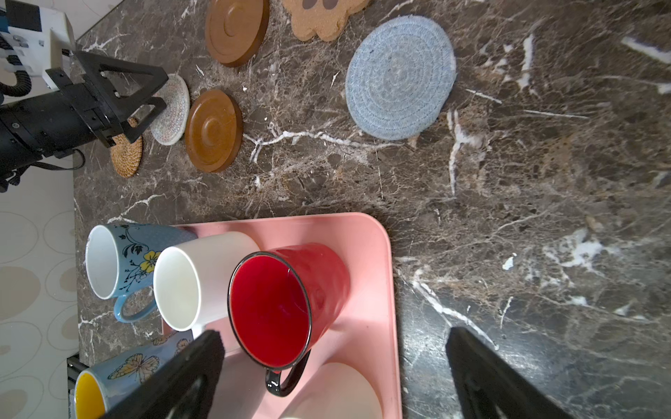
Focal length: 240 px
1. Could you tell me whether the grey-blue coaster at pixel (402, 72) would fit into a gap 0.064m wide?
No.
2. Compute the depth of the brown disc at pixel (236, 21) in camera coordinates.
Approx. 0.318m.
